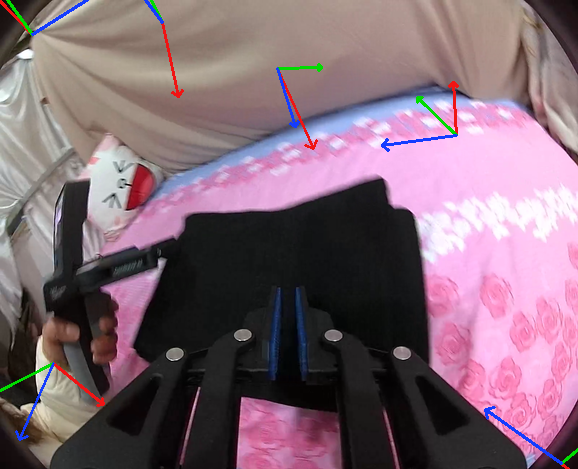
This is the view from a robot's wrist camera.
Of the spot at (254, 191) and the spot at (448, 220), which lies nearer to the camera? The spot at (448, 220)
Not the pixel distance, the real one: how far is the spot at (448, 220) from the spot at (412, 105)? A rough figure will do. 0.36 meters
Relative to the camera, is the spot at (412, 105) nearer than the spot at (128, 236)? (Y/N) Y
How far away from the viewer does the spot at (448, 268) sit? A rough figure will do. 0.17 meters
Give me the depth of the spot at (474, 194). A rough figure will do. 0.20 meters
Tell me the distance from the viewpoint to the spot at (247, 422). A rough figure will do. 0.14 meters
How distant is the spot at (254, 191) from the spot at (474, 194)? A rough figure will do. 0.36 meters
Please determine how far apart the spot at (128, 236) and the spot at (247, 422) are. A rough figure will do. 0.73 meters
